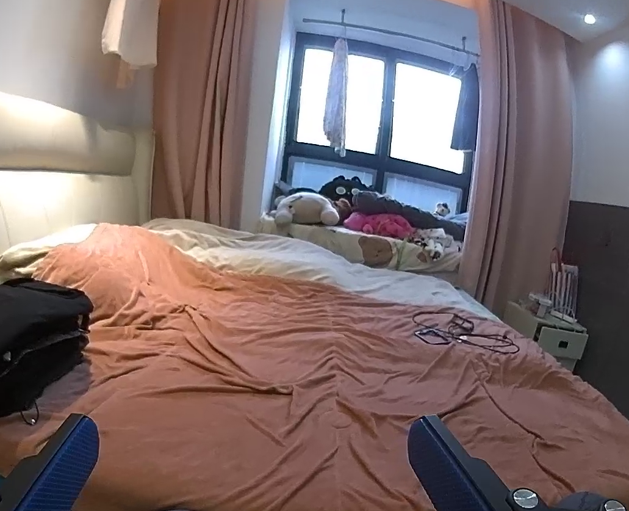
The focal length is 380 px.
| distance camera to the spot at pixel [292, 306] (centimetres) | 117 |
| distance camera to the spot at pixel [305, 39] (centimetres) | 258 |
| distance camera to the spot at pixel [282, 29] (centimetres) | 185 |
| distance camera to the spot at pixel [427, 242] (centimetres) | 211 |
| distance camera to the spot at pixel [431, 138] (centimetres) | 278 |
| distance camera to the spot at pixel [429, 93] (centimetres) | 268 |
